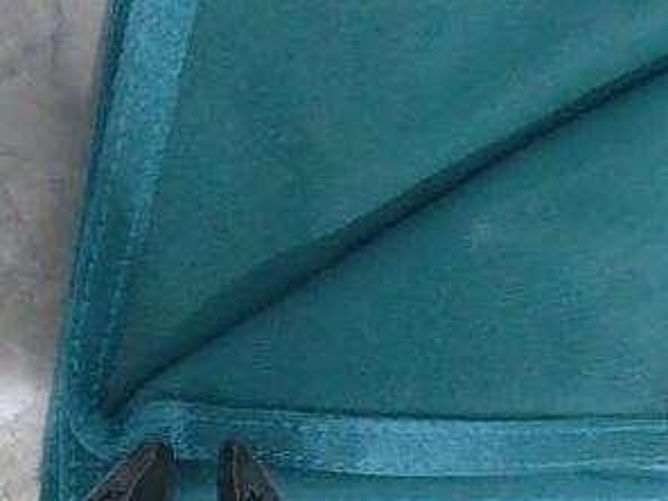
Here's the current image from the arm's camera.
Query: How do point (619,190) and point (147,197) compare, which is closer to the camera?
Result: point (147,197)
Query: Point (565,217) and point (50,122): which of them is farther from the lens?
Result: point (565,217)
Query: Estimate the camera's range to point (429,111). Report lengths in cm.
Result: 14.7 cm
